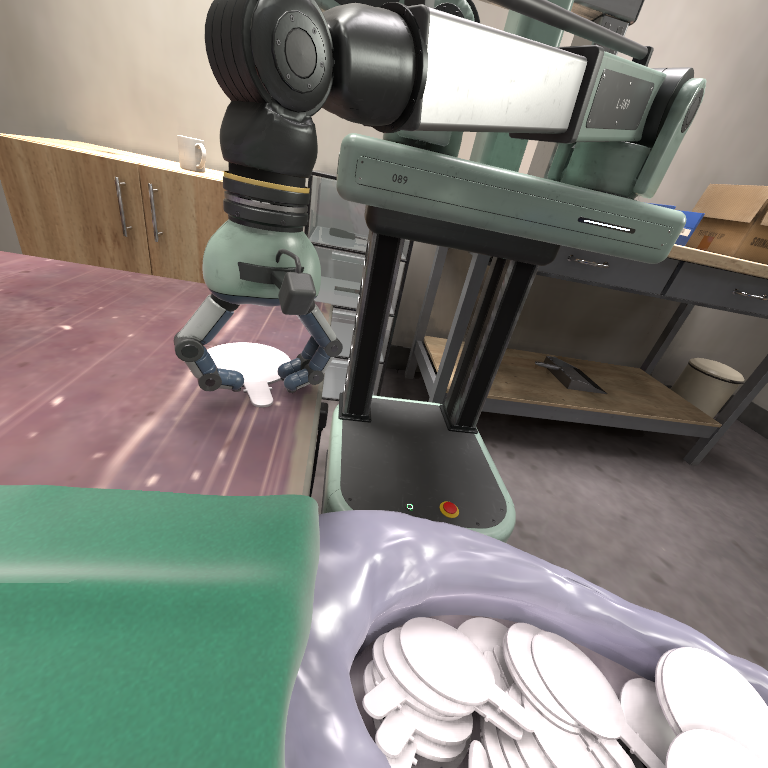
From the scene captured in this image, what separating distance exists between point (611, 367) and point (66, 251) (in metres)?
2.492

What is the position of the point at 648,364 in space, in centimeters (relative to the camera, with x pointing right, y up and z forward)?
(150.2, 11.1, 202.4)

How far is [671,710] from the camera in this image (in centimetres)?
32.7

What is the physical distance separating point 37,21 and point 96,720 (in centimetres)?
204.3

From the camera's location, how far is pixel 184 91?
1339mm

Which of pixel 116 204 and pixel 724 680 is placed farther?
pixel 116 204

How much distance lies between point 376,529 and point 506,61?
0.458 meters

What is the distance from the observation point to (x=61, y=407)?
0.285m

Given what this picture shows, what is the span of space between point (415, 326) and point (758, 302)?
1341 mm

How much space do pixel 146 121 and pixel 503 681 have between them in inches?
77.00

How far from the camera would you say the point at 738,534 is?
1.369 metres

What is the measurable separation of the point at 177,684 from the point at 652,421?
6.285 ft

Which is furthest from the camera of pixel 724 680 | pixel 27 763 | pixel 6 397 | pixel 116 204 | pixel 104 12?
pixel 104 12

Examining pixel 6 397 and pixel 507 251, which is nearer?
pixel 6 397

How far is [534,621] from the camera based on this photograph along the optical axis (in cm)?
42.3

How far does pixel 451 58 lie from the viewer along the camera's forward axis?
272 mm

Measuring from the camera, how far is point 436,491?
896mm

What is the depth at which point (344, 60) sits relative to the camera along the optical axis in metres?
0.224

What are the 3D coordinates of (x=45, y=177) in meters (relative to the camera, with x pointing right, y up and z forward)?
(-1.031, 0.629, 1.086)

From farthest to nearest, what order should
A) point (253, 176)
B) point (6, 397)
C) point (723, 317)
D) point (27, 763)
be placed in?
1. point (723, 317)
2. point (6, 397)
3. point (253, 176)
4. point (27, 763)

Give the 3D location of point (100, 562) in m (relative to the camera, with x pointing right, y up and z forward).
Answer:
(-0.151, -0.095, 0.189)

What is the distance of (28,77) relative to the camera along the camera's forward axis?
1286mm
